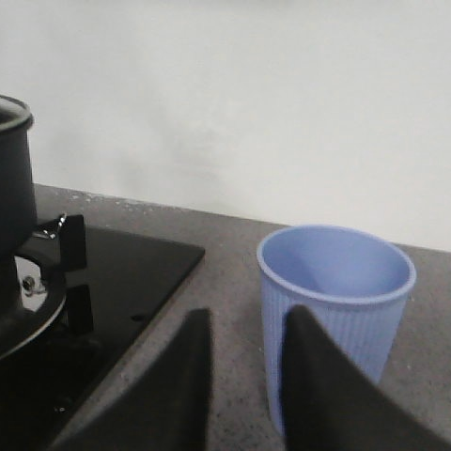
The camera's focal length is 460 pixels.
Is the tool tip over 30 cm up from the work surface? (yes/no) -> No.
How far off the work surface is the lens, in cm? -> 22.5 cm.
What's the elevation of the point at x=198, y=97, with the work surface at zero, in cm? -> 13.5 cm.
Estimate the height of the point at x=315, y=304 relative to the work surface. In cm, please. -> 10.6 cm.
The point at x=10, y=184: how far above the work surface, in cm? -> 11.4 cm.
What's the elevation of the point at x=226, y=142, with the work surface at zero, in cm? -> 8.9 cm.
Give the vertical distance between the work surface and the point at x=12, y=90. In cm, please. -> 12.2 cm.
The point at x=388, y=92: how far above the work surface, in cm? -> 15.8 cm.
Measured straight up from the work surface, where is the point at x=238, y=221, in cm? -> 0.0 cm.
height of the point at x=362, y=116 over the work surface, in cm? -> 13.2 cm.
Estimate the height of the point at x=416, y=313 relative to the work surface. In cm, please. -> 0.0 cm.
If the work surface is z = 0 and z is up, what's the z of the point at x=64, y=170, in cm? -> 3.0 cm.
